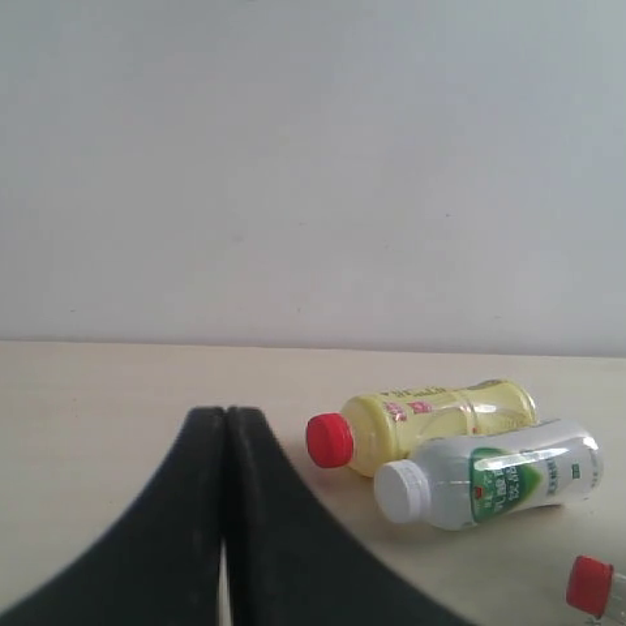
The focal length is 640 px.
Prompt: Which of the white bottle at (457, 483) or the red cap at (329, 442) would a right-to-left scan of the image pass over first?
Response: The white bottle

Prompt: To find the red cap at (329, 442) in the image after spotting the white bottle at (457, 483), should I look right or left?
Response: Left

